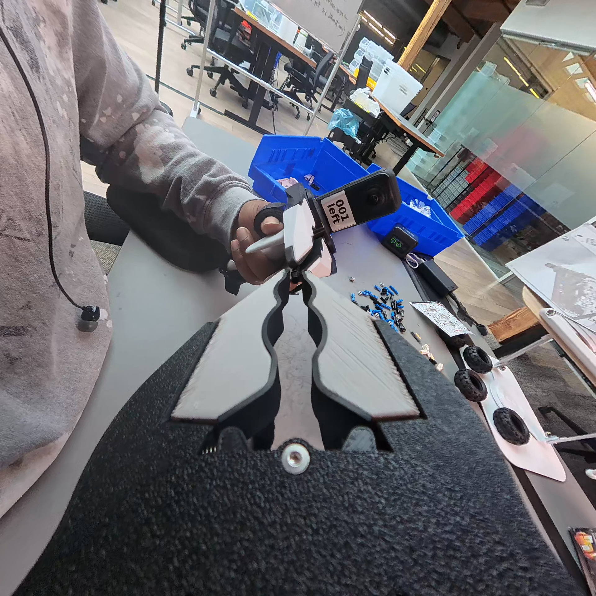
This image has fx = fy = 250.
Which is farther out, the surface at 262,112 or the table @ 181,309? The surface at 262,112.
How far is it from the table @ 181,309 over to the surface at 168,97? 2.75 meters.
The surface at 168,97 — depth? 2.16 meters.
Is it the surface at 565,166 or the surface at 367,93 that's closer to the camera? The surface at 367,93.
Tell me the distance between the camera and the surface at 333,170. 0.69 meters.
For the surface at 289,347 and the surface at 575,158, whose distance to the camera is larger? The surface at 575,158.
Calculate the distance from the surface at 289,347 to the surface at 367,93. 3.19 meters.
